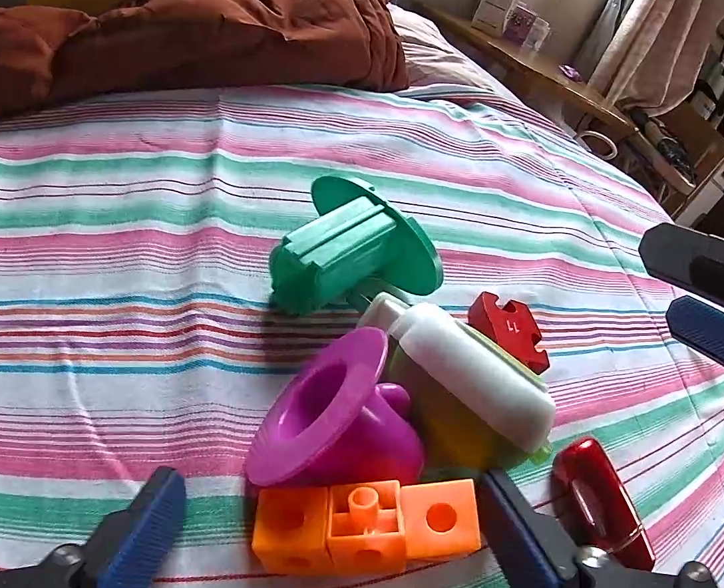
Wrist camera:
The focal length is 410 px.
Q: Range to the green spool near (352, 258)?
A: 15.5 centimetres, roughly.
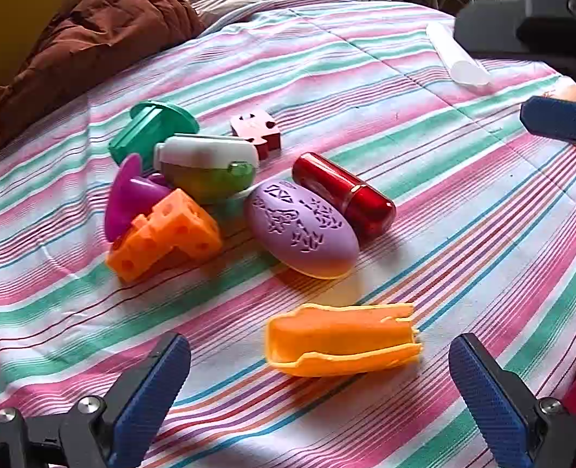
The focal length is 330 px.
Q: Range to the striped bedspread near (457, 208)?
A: 20.4 centimetres, roughly.
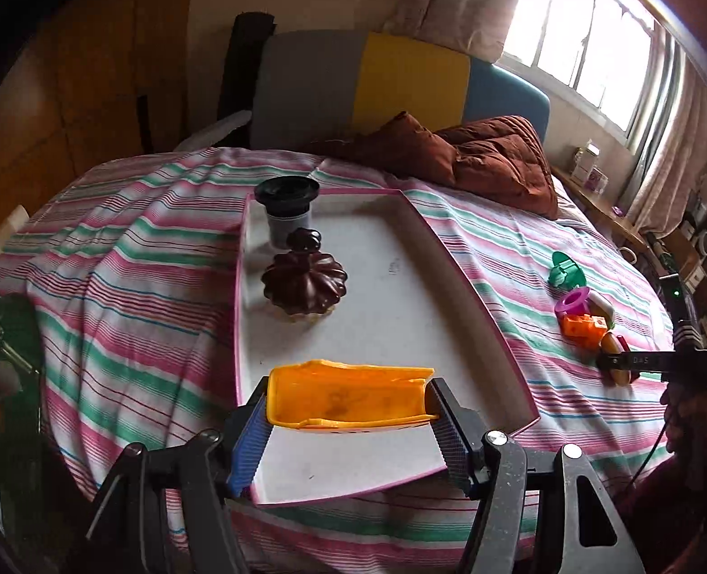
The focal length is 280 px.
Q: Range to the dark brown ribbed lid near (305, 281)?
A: 19.1 centimetres, roughly.
